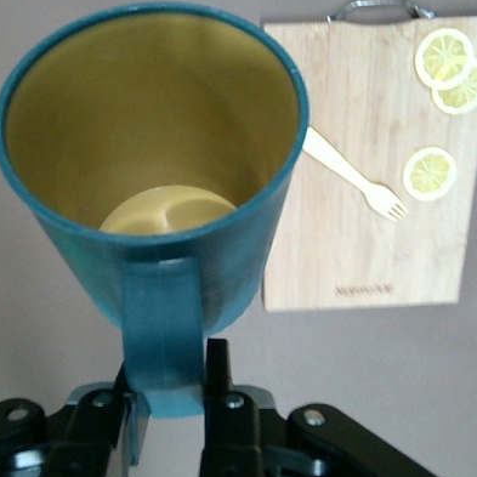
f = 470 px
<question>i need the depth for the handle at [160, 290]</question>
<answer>about 10.7 centimetres</answer>
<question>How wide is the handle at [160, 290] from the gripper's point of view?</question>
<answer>about 1.8 centimetres</answer>
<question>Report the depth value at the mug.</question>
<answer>about 17.9 centimetres</answer>
